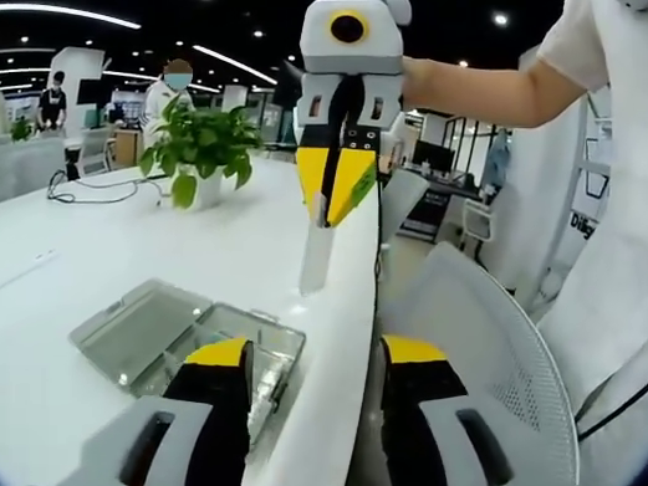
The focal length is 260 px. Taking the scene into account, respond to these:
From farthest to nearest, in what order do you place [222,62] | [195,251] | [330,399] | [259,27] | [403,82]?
[222,62] > [259,27] > [195,251] > [330,399] > [403,82]

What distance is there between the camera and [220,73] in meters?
4.42

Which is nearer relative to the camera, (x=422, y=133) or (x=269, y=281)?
(x=269, y=281)

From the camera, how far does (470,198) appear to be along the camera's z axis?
2.60 m

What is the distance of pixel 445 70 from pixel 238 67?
218.48 inches

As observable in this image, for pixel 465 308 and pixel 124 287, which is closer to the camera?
pixel 465 308

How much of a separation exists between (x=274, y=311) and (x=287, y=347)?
96mm

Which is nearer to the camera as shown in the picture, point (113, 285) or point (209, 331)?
point (209, 331)

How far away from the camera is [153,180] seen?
0.83 m

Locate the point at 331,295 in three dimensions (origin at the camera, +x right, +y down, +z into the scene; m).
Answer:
(0.013, 0.087, 0.432)

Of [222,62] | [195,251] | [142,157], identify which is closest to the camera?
[195,251]

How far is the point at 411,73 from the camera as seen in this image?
20.4cm

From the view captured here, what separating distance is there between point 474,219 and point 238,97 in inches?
195.32

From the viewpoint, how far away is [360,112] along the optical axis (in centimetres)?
16.8

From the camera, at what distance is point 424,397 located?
66 millimetres

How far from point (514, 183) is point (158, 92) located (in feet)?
9.79

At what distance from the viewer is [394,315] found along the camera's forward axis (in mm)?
357

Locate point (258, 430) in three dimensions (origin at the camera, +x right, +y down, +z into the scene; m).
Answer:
(-0.055, 0.167, 0.183)

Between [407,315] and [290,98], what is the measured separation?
192.9 cm

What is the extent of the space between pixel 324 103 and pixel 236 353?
16.4 cm

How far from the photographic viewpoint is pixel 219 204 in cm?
74.0

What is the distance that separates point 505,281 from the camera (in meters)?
1.94

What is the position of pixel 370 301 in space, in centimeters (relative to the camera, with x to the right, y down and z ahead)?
(7.8, 9.9, 43.1)
